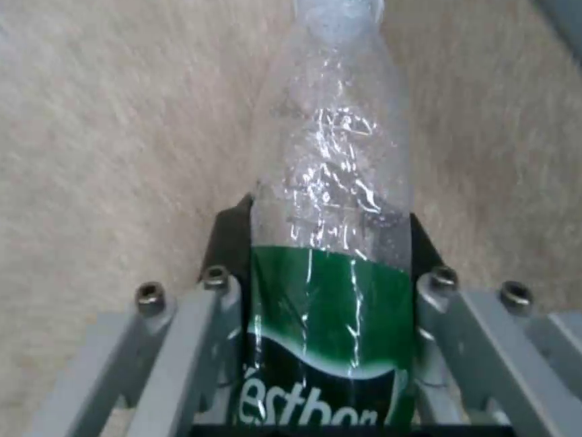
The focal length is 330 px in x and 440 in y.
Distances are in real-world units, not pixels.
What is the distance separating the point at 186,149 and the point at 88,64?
0.056m

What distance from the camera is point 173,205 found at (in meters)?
0.137

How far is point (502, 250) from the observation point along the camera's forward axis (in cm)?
16.0

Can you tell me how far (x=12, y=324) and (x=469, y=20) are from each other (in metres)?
0.253

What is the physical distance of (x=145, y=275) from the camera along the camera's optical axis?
128 mm

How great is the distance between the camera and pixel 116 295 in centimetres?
12.4

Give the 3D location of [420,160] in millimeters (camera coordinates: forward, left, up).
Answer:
(165, -65, 22)

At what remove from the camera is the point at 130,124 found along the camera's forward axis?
143mm

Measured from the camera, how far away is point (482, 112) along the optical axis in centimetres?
18.0

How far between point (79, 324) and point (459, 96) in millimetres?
199

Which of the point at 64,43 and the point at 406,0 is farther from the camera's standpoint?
the point at 406,0

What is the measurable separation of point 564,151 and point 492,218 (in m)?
0.061

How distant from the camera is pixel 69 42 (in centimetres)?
14.8

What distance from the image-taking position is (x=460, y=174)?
167mm

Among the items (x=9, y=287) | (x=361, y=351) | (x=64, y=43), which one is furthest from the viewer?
(x=64, y=43)

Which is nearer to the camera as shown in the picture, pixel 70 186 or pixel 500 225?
pixel 70 186

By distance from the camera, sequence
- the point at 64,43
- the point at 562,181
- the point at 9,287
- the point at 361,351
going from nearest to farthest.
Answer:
1. the point at 361,351
2. the point at 9,287
3. the point at 64,43
4. the point at 562,181

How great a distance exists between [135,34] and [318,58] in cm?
9.8

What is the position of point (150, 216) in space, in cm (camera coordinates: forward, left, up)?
(13.4, 5.9, 0.1)

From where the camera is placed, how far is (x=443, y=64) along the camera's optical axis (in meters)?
0.185

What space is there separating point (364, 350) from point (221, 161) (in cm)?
9.1

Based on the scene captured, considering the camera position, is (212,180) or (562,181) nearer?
(212,180)

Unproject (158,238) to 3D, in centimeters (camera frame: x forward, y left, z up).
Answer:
(13.3, 5.5, -0.6)
